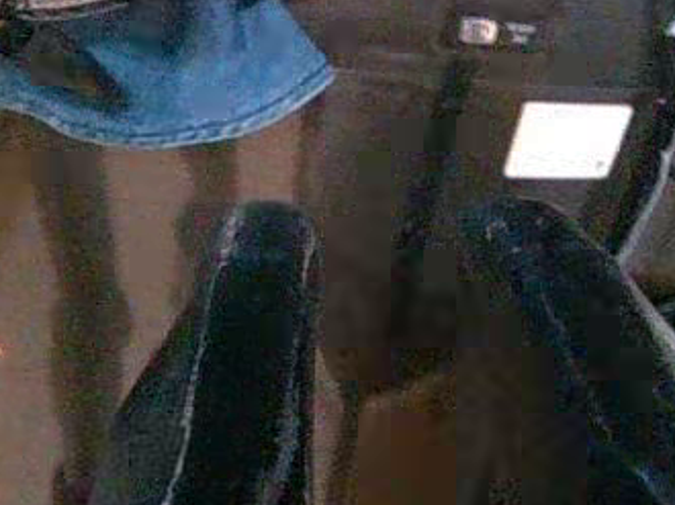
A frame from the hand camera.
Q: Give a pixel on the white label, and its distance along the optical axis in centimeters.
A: column 569, row 138, 43cm
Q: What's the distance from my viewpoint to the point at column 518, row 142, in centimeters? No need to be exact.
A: 43
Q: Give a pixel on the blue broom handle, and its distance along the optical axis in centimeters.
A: no blue broom handle in view
